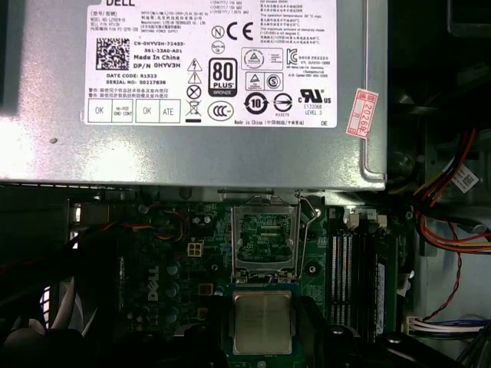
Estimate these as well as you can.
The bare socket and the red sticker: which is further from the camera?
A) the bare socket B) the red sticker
A
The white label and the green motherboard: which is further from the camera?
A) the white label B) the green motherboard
B
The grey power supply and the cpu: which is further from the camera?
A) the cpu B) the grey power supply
A
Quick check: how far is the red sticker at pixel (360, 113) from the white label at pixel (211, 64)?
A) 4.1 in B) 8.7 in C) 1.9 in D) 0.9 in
C
